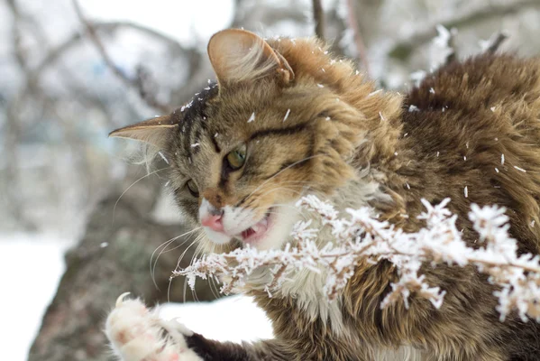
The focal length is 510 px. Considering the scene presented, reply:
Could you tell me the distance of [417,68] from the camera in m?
4.44

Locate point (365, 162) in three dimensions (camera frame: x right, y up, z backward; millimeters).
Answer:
(265, 49, -1402)

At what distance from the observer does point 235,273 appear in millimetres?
1007

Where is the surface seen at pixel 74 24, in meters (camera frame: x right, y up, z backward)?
(-1.89, 1.50, -4.88)

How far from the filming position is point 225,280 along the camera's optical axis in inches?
54.1

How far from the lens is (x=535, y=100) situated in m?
1.54

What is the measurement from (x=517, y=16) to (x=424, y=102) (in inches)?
181

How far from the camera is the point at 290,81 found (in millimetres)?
1460

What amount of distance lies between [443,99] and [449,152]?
306mm

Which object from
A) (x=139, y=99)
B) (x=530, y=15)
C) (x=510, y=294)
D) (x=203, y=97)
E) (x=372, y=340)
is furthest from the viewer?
(x=530, y=15)

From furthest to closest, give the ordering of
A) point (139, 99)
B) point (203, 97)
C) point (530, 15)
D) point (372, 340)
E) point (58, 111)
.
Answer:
point (530, 15) → point (58, 111) → point (139, 99) → point (203, 97) → point (372, 340)

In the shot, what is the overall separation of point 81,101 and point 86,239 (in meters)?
3.44

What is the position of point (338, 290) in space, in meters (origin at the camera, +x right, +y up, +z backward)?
(0.12, -0.19, -0.87)

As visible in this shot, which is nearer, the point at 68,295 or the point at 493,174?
the point at 493,174

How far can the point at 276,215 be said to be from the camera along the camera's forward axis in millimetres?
1386

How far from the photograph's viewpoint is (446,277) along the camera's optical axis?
4.11 ft

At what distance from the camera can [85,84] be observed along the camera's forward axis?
5.90 m

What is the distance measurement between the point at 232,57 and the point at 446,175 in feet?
2.27

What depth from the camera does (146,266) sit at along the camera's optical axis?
2.72m

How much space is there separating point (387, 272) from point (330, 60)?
26.4 inches

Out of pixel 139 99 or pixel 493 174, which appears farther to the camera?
pixel 139 99

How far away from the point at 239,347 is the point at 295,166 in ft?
1.92

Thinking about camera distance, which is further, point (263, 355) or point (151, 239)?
point (151, 239)
